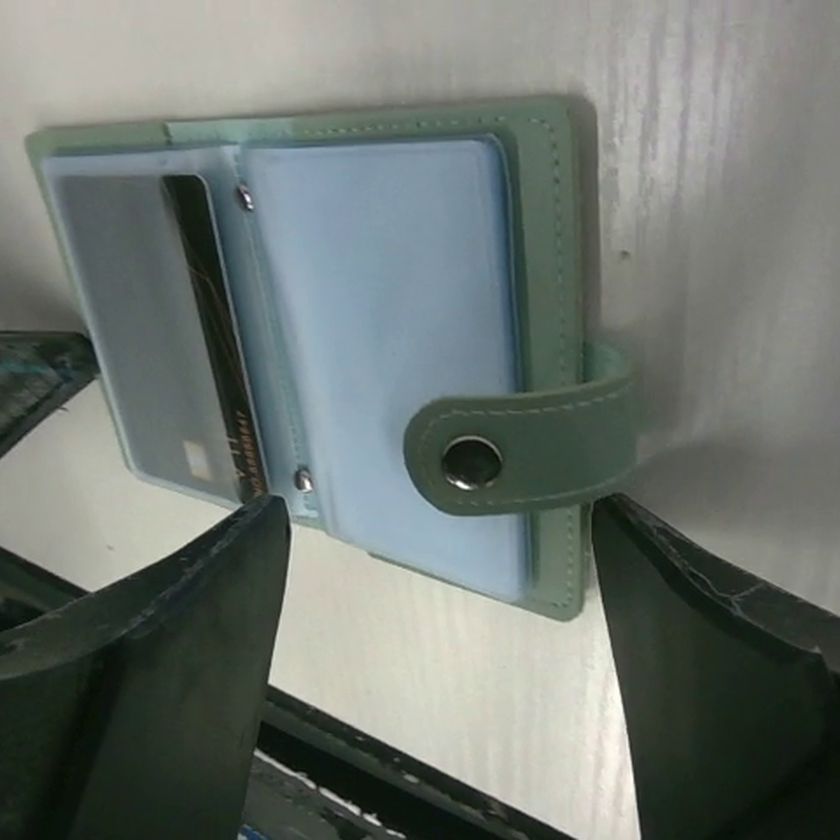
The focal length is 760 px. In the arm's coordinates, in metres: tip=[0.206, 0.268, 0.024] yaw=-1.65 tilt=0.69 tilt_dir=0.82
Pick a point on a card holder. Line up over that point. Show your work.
Card holder: pixel (345, 245)
Where the gripper would land: (492, 462)
Offset right in the picture ≈ -0.027 m
Offset up in the picture ≈ 0.047 m
Picture right, in the arm's axes = (cos(yaw), sin(yaw)) = (cos(-1.65), sin(-1.65)) = (-0.079, -0.997)
Picture up, in the arm's axes = (-sin(yaw), cos(yaw)) = (0.997, -0.079)
Move = offset right · picture right + offset up · picture up = -0.027 · (-0.079, -0.997) + 0.047 · (0.997, -0.079) = (0.049, 0.023) m
Goal = tip + move = (0.206, 0.268) + (0.049, 0.023) = (0.255, 0.291) m
Distance to move = √(0.049² + 0.023²) = 0.054 m
Lined up already (within 0.02 m)? 0.054 ≥ 0.02, so no
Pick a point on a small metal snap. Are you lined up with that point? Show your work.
Small metal snap: pixel (469, 455)
Where the gripper would land: (492, 462)
Offset right in the picture ≈ 0.014 m (measured in the arm's xy plane; from this camera angle, the point appears left of the landing spot)
Offset up in the picture ≈ 0.023 m
Picture right, in the arm's axes = (cos(yaw), sin(yaw)) = (cos(-1.65), sin(-1.65)) = (-0.079, -0.997)
Picture up, in the arm's axes = (-sin(yaw), cos(yaw)) = (0.997, -0.079)
Move = offset right · picture right + offset up · picture up = 0.014 · (-0.079, -0.997) + 0.023 · (0.997, -0.079) = (0.022, -0.016) m
Goal = tip + move = (0.206, 0.268) + (0.022, -0.016) = (0.228, 0.252) m
Distance to move = √(0.022² + (-0.016)²) = 0.027 m
Lined up (within 0.02 m)? 0.027 ≥ 0.02, so no
